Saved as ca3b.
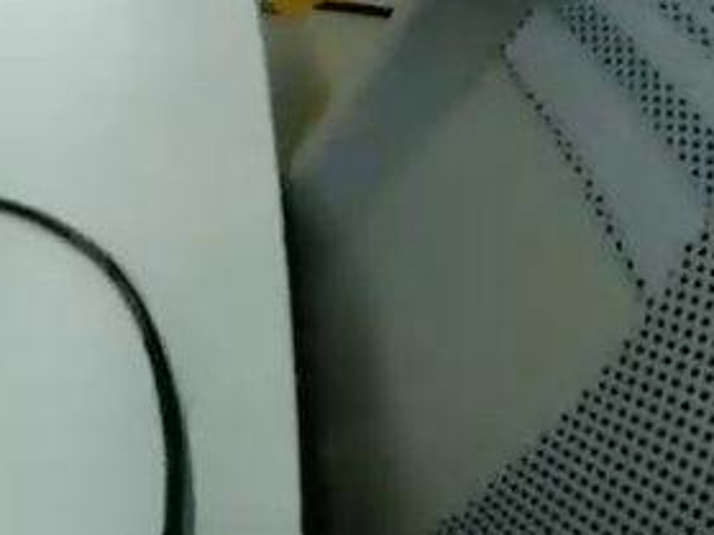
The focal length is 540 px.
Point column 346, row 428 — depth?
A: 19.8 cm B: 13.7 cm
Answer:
A
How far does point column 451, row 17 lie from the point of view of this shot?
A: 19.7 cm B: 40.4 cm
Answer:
A
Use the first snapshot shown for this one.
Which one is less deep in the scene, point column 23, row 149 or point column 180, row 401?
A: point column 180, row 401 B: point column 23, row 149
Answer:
A
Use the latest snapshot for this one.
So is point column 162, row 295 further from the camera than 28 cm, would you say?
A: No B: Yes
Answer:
A
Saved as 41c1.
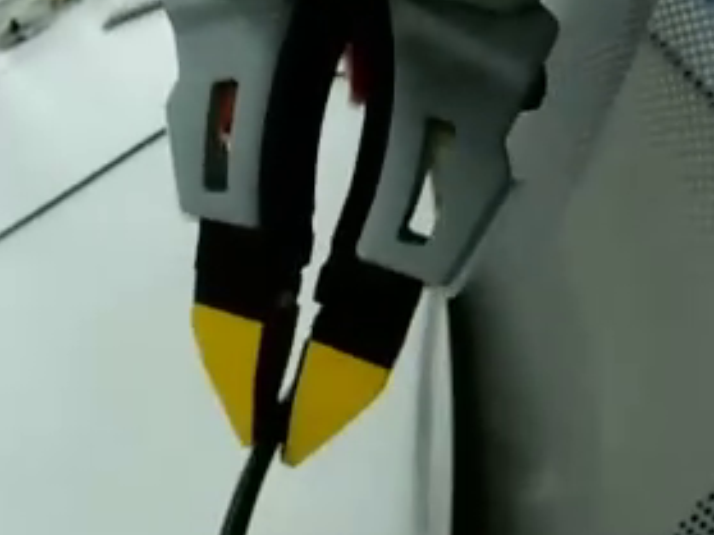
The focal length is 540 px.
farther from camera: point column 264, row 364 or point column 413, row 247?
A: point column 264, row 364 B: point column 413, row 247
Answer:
A
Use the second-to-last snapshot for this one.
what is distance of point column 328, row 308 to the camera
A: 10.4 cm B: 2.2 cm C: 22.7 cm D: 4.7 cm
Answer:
C
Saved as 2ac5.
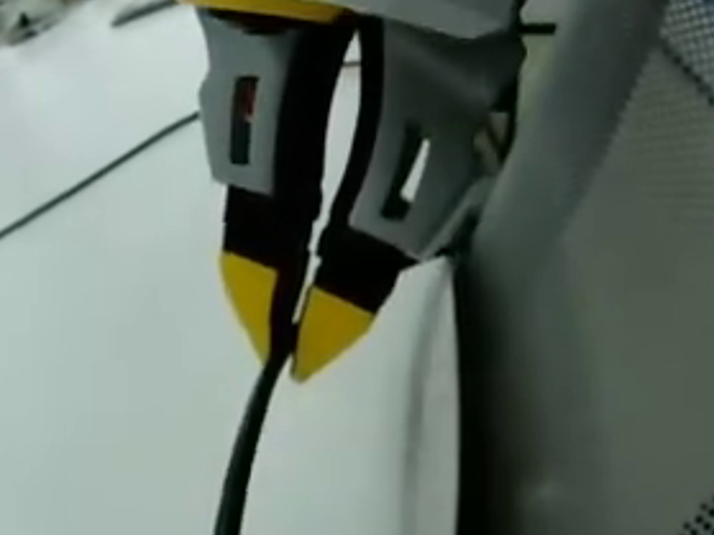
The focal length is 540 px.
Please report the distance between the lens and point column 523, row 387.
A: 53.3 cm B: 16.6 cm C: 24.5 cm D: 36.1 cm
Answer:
C
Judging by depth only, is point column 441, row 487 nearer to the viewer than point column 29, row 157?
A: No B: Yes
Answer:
B
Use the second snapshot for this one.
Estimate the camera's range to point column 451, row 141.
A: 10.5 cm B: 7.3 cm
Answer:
A
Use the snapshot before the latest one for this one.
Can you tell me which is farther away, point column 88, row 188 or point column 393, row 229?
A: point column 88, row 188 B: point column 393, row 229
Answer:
A
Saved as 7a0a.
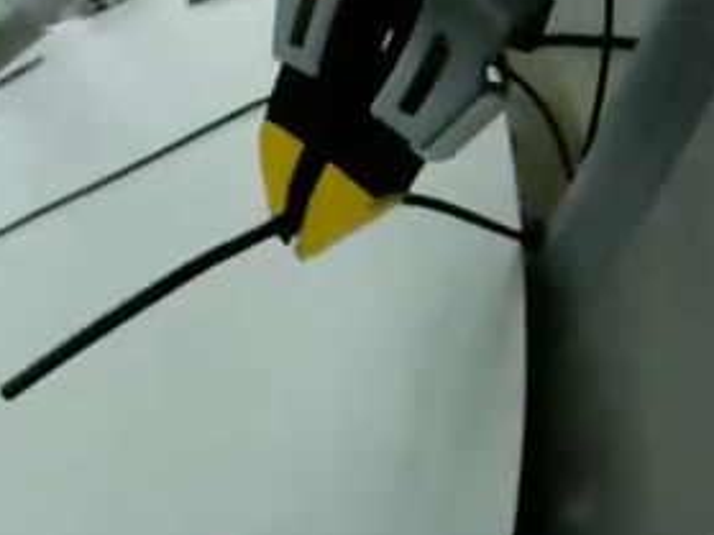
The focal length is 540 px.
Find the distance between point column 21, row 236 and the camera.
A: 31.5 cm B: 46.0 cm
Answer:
B
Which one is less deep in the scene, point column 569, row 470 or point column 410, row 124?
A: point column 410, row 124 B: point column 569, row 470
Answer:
A
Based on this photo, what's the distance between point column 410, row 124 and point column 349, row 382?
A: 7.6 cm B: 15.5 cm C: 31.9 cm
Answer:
B
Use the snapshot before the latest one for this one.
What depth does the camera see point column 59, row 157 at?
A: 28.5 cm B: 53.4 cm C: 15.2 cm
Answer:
B
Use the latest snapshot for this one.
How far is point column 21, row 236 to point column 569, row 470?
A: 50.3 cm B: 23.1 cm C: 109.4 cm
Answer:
A
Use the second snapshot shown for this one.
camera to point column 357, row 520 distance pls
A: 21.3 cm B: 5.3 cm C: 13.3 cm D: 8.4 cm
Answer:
A
